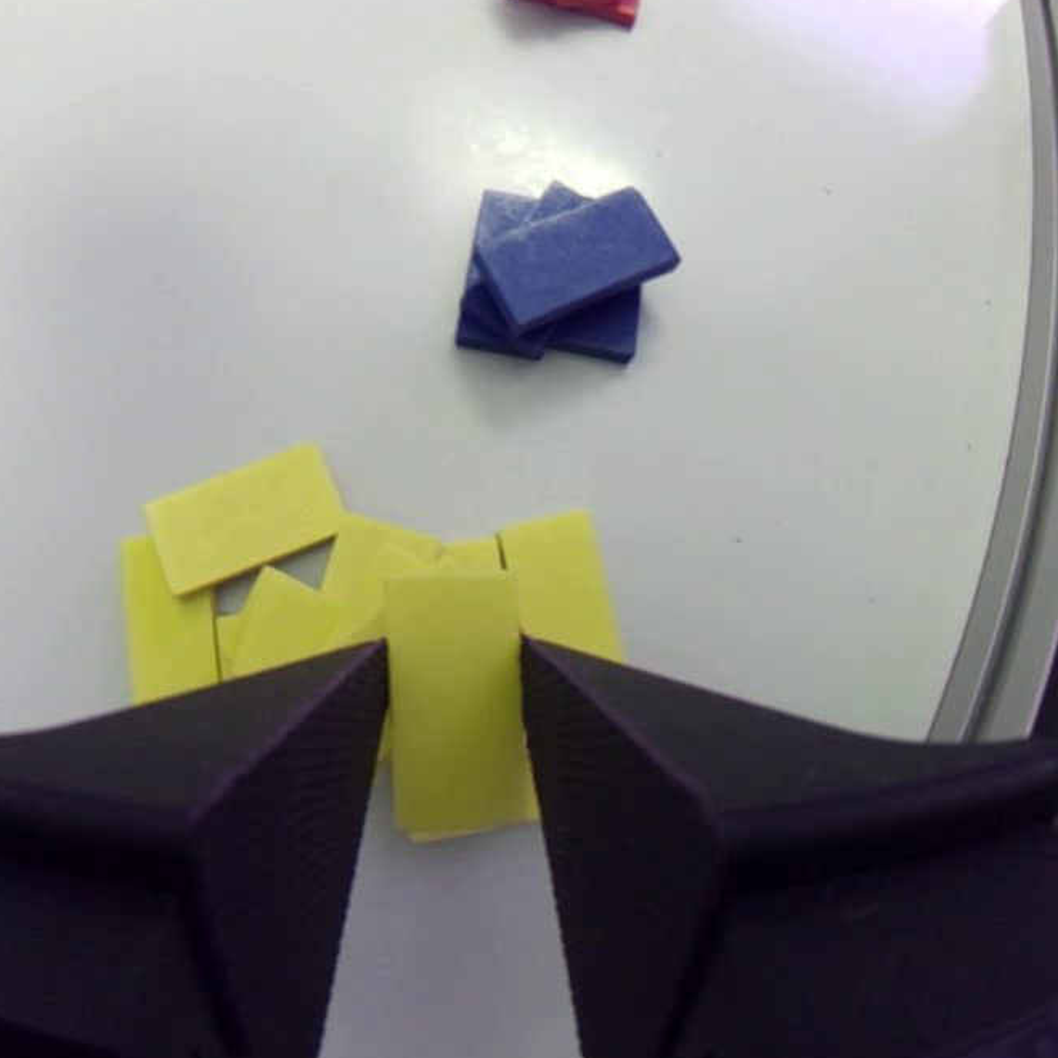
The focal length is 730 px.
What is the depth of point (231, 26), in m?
0.19
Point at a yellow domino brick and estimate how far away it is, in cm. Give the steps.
Position in the image: (262, 511)
Edges: (228, 472), (263, 564)
Size in pixels = sqrt((263 - 228)^2 + (564 - 472)^2) = 98 px
Physical size: about 2.2 cm
Depth = focal length * physical size / size in pixels = 730 * 2.2 / 98 = 16.4 cm
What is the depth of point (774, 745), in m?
0.07
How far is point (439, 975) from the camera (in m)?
0.14
